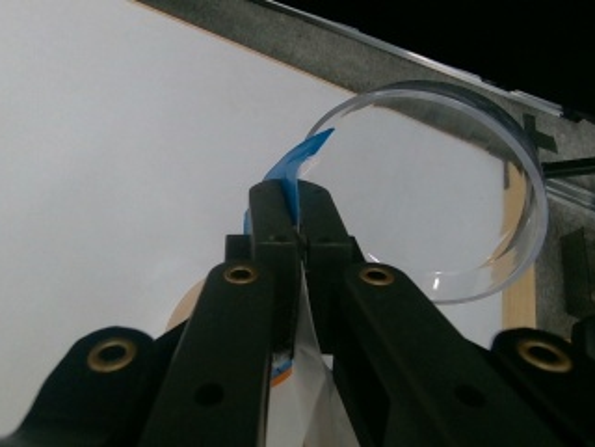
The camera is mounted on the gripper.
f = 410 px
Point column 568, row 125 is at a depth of 167 centimetres.
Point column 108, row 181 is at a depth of 26 centimetres.
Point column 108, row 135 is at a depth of 28 centimetres.
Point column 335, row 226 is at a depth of 10 centimetres.
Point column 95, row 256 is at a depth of 24 centimetres.
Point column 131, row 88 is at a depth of 30 centimetres.
